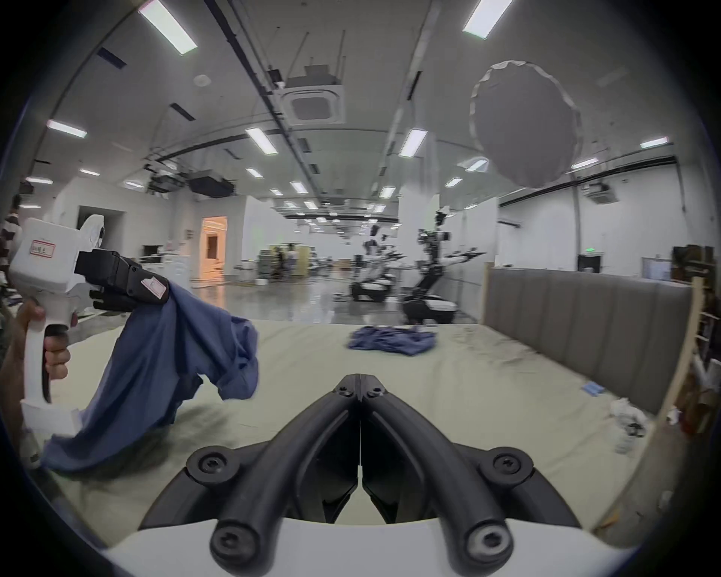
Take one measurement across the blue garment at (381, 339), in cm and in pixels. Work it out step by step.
Physical size ≈ 34.0 cm
Opposite edges: (350, 338), (435, 342)
Apparent size = √((435 − 350)² + (342 − 338)²) = 85 px
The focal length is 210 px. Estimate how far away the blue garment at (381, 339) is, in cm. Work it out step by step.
Depth = focal length × physical size / apparent size = 210 × 34.0 / 85 = 84.0 cm
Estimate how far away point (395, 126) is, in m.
4.296
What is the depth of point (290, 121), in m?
2.895
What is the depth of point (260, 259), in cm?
632.3
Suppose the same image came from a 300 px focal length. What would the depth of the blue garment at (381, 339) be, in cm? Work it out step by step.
Depth = focal length × physical size / apparent size = 300 × 34.0 / 85 = 120.0 cm
